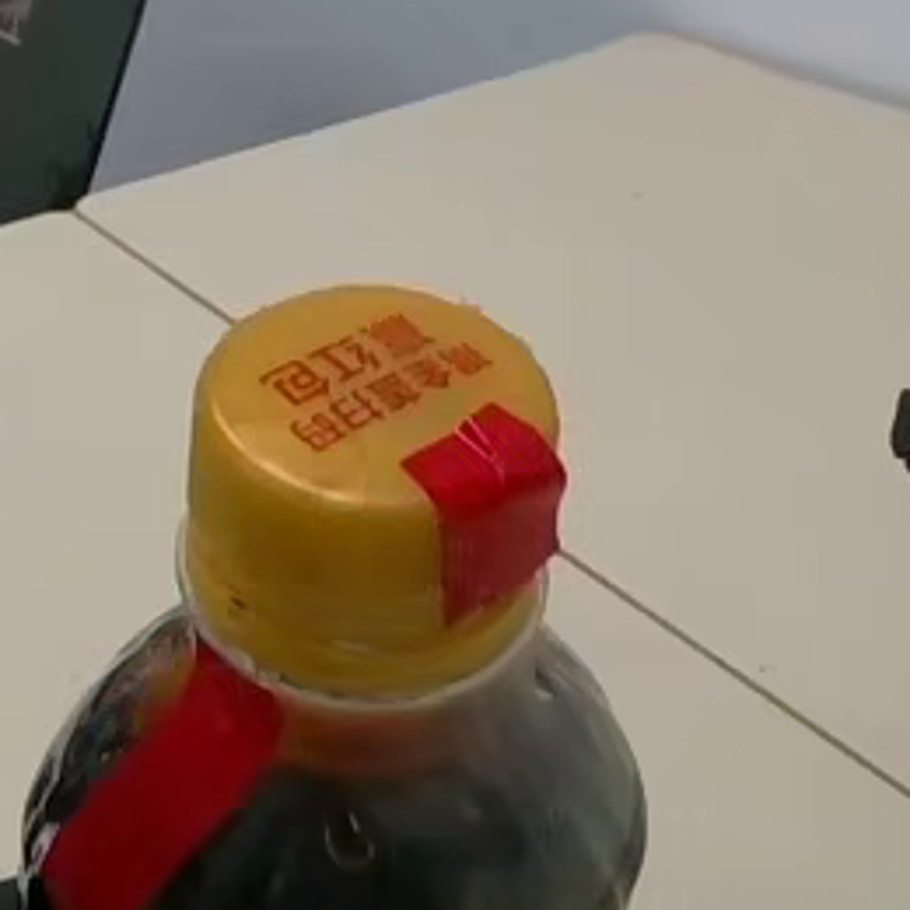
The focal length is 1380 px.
Measure the straight-line distance from the bottle at (337, 813) to the yellow cap at (348, 400).
1: 62 millimeters
2: 36 millimeters
2
is the yellow cap at (348, 400) over 10 millimeters wide
1: No
2: Yes
2
